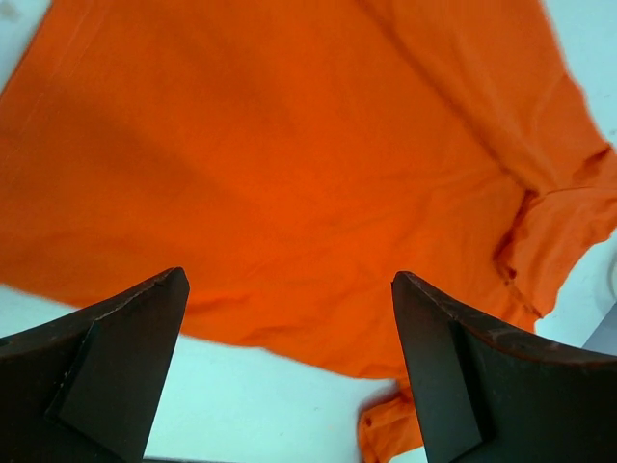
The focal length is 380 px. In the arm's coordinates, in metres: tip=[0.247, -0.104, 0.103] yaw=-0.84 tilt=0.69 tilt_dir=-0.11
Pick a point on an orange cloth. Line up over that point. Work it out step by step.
Orange cloth: at (296, 151)
Where the gripper would land: (212, 208)
Error right in the image ≈ 0.053 m
Error up in the image ≈ 0.026 m
Image right, in the arm's axes = (cos(yaw), sin(yaw)) = (cos(-0.84), sin(-0.84)) = (0.667, -0.745)
Image up, in the arm's axes = (-sin(yaw), cos(yaw)) = (0.745, 0.667)
Move = error right × image right + error up × image up = 0.053 × (0.667, -0.745) + 0.026 × (0.745, 0.667) = (0.055, -0.022) m
New position = tip + move = (0.247, -0.104) + (0.055, -0.022) = (0.302, -0.126) m
Length of the move = √(0.055² + (-0.022)²) = 0.059 m
Lined up already (within 0.02 m)? 0.059 ≥ 0.02, so no
